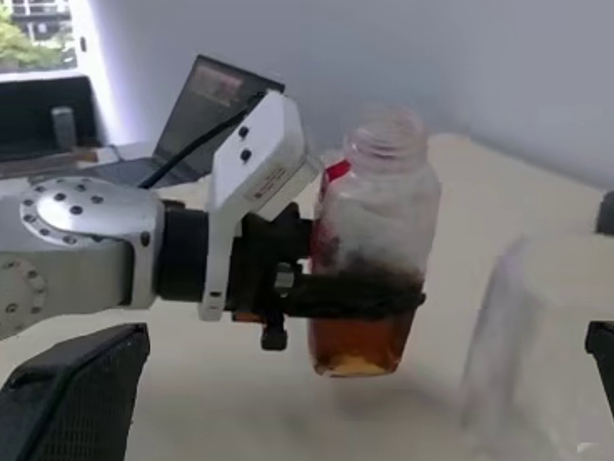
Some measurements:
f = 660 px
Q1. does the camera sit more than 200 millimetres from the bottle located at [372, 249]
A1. yes

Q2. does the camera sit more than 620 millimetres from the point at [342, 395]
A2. no

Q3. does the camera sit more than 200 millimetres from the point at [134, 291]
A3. yes

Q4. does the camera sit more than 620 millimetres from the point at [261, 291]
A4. no

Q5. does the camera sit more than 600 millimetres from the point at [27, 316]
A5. no

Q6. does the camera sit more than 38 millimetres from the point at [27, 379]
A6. yes

